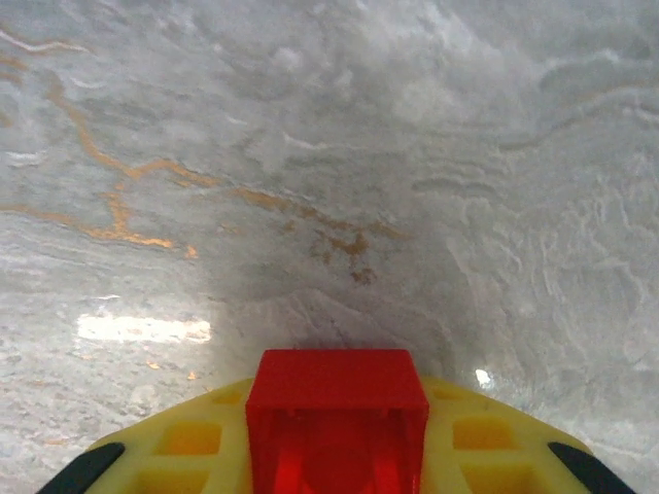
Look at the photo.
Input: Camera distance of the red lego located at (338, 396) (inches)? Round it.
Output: It's roughly 3 inches from the lens.
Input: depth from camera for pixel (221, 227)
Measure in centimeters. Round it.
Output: It's 9 centimeters away.
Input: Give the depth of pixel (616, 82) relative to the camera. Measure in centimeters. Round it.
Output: Pixel (616, 82) sits about 8 centimeters away.
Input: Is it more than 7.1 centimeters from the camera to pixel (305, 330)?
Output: yes
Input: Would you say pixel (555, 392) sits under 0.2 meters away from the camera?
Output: yes
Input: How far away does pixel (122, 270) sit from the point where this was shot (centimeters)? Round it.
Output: Roughly 9 centimeters.
